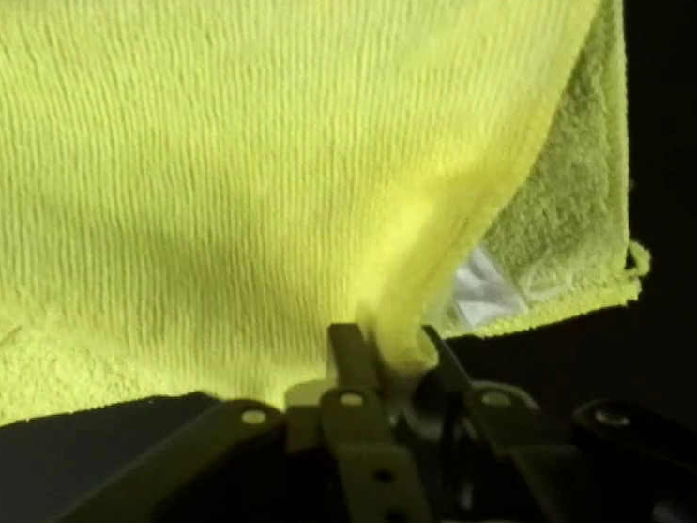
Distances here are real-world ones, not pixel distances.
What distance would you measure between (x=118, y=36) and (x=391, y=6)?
64 millimetres

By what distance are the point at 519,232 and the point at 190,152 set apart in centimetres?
9.4

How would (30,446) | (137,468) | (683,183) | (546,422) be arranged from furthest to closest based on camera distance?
(30,446)
(683,183)
(546,422)
(137,468)

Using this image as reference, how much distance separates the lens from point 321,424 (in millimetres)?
121

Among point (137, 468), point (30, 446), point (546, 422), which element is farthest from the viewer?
point (30, 446)

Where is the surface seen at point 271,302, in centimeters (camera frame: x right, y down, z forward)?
(-2.2, 1.2, 19.5)

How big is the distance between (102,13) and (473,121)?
9.1 cm

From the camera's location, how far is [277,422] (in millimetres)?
121

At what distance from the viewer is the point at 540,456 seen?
0.11 metres

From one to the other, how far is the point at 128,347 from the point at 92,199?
0.04 meters

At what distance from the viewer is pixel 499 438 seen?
0.12 m

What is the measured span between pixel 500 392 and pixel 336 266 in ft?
0.22

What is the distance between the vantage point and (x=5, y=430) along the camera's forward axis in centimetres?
25.6

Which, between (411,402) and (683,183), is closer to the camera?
(411,402)

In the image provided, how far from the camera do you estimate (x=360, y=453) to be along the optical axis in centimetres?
10.4

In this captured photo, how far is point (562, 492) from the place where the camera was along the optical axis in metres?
0.10

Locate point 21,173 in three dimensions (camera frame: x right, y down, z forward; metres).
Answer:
(-0.086, -0.023, 0.172)

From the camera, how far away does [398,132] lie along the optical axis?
175 millimetres

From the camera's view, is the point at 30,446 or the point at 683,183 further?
the point at 30,446

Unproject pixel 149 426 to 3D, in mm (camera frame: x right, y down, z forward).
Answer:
(-77, 64, 258)

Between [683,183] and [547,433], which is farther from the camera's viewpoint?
[683,183]

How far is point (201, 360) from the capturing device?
198 millimetres

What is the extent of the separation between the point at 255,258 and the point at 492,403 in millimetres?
83
